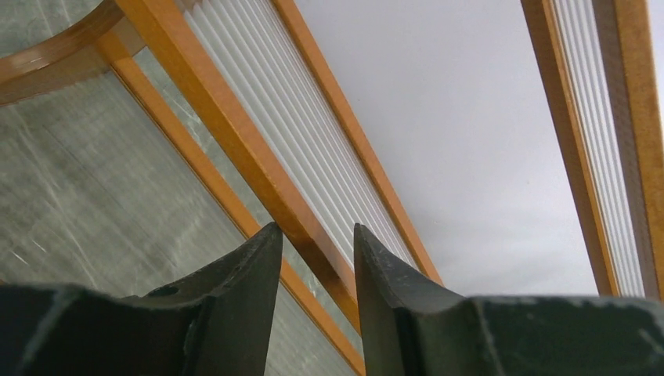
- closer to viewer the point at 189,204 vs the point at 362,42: point at 189,204
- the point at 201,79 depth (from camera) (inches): 4.0
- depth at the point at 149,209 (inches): 10.2
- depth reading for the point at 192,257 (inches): 10.9
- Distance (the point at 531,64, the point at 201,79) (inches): 19.0
